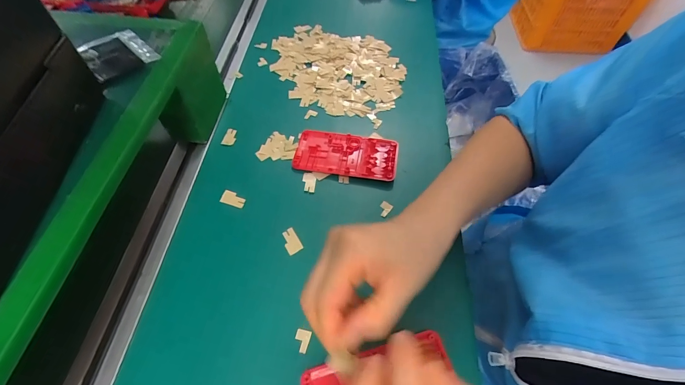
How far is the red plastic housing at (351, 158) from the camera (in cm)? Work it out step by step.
Edges: (296, 148), (397, 162)
Actual span ≈ 12.4 cm
Span in the image = √((397 - 296)² + (162 - 148)²) = 102 px
Focal length ≈ 330 px
Depth = focal length × actual span / span in the image = 330 × 12.4 / 102 = 40.1 cm
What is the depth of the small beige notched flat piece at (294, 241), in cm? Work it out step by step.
Edges: (284, 231), (297, 252)
Actual span ≈ 2.6 cm
Span in the image = √((297 - 284)² + (252 - 231)²) = 25 px
Depth = focal length × actual span / span in the image = 330 × 2.6 / 25 = 34.3 cm
